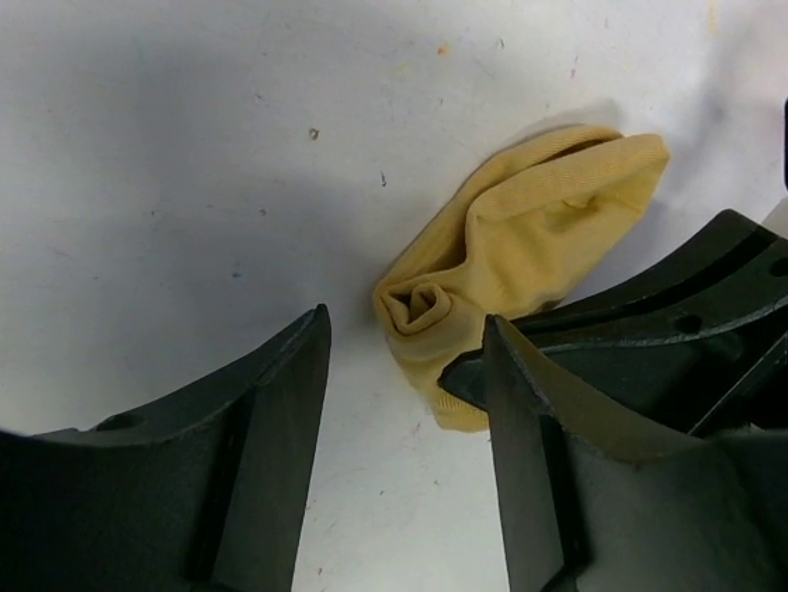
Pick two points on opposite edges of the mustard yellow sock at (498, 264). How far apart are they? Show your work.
True size ≈ 11.0 cm
Edge pixels: (411, 383), (600, 127)
Size in the image = √((600 - 411)² + (383 - 127)²) = 318 px
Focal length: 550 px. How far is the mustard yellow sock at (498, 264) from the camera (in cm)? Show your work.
Distance = focal length × true size / size in the image = 550 × 11.0 / 318 = 19.0 cm
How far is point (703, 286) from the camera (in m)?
0.184
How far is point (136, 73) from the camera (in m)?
0.108
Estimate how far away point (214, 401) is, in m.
0.084
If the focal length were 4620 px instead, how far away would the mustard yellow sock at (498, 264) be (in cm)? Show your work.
Distance = focal length × true size / size in the image = 4620 × 11.0 / 318 = 159.8 cm
